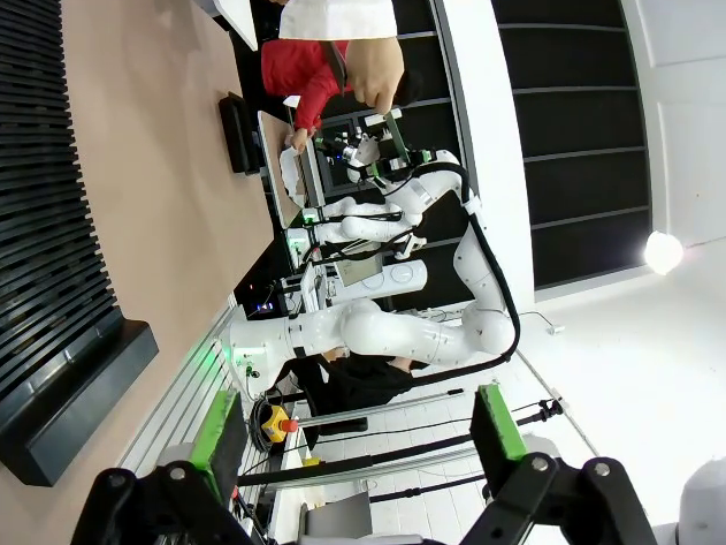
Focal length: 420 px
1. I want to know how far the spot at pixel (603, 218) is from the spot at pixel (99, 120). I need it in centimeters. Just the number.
589.9
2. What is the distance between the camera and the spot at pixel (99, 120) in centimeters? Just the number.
34.7
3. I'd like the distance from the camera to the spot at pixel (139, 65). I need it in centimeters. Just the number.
44.5
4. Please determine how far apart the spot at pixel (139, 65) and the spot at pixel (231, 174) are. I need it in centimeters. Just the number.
38.9
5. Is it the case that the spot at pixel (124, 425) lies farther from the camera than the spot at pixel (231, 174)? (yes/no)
No.
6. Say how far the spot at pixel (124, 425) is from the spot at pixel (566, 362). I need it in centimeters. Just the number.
443.2
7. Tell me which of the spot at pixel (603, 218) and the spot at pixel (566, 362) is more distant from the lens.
spot at pixel (603, 218)
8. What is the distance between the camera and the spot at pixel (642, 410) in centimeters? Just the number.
301.4
